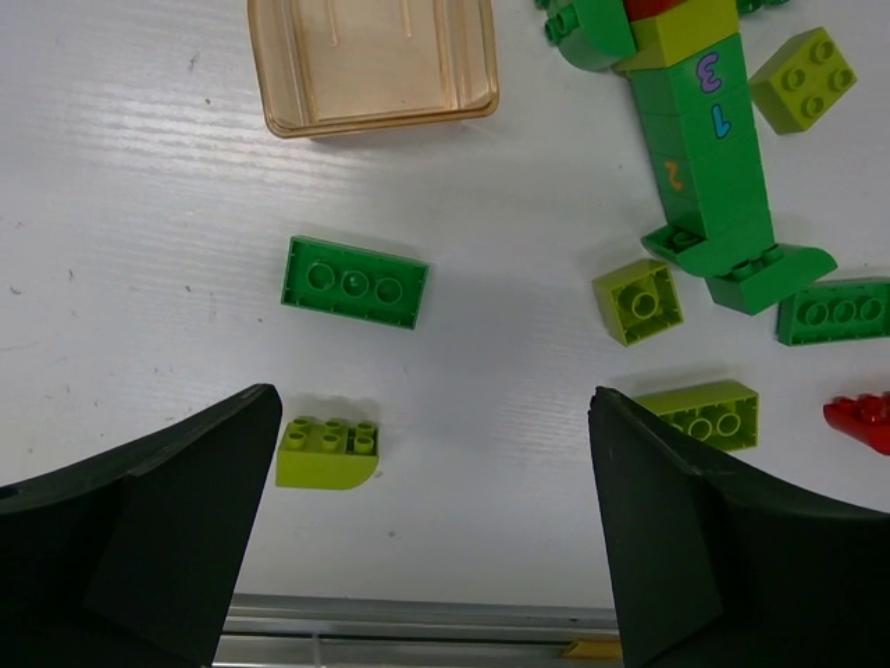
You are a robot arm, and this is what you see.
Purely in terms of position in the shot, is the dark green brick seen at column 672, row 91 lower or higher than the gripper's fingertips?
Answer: higher
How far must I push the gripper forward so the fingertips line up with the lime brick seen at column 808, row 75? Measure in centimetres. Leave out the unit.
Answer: 16.6
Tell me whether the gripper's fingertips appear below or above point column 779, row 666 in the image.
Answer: above
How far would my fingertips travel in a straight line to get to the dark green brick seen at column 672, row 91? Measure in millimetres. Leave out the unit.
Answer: 164
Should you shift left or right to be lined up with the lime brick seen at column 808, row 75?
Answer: right
